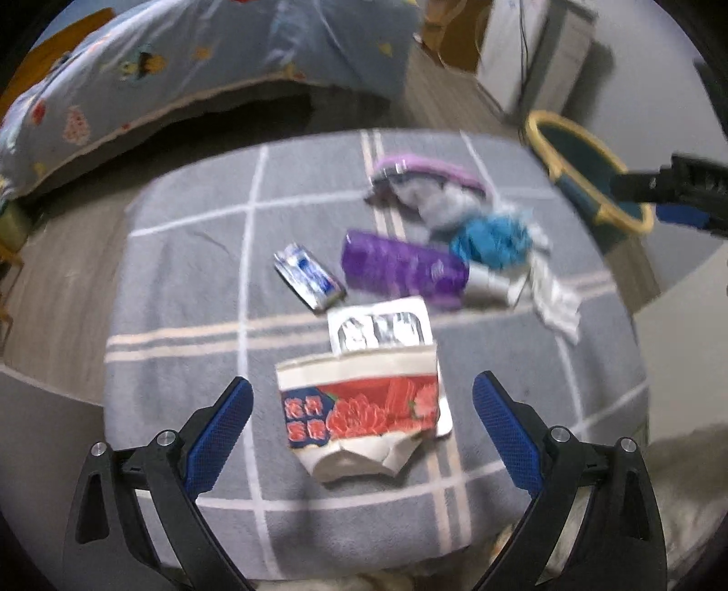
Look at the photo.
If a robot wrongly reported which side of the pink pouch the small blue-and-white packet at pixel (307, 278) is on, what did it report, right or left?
right

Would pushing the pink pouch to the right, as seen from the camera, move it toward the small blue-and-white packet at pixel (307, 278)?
no

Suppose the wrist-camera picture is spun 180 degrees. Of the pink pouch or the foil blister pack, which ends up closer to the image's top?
the foil blister pack

